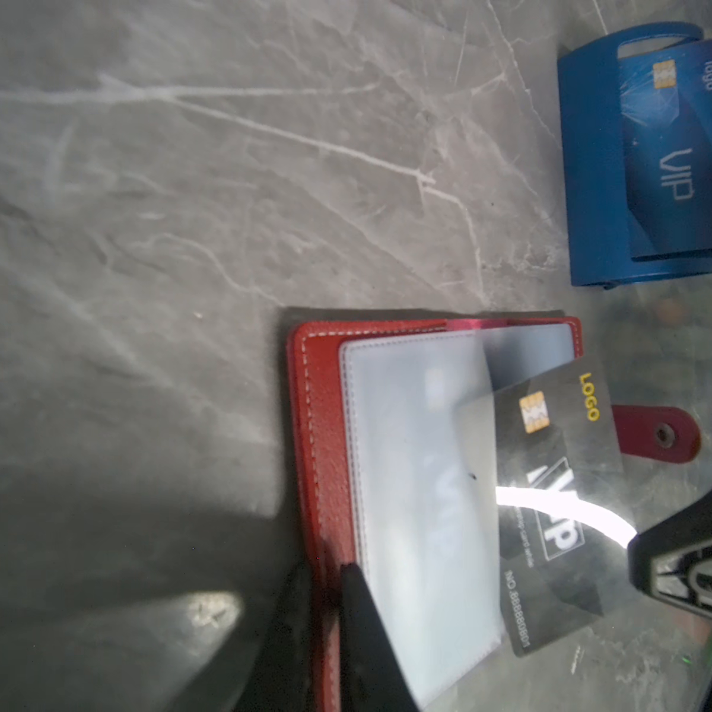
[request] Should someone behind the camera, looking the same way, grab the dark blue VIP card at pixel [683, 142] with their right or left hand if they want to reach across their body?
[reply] left
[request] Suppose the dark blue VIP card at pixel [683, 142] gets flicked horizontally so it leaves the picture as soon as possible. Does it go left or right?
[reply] right
